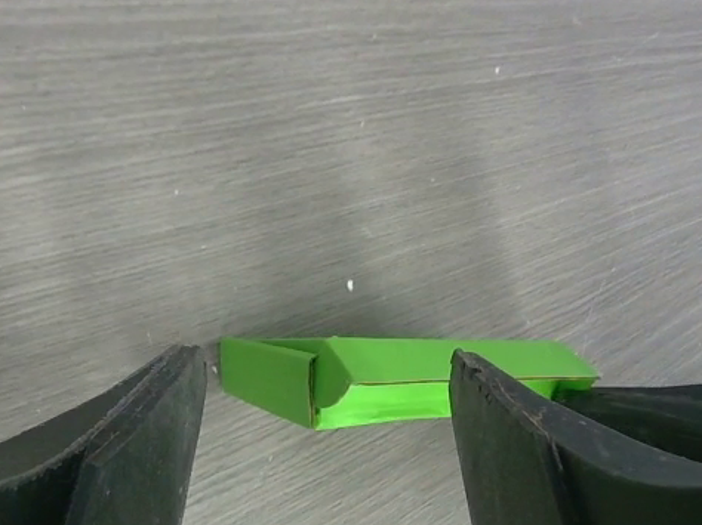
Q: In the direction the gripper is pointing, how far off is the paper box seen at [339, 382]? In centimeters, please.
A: For the fingertips to be even with the paper box seen at [339, 382], the arm must advance 1.5 centimeters.
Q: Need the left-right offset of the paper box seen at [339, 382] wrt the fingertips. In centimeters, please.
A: The left-right offset of the paper box seen at [339, 382] with respect to the end effector is 0.4 centimeters right.
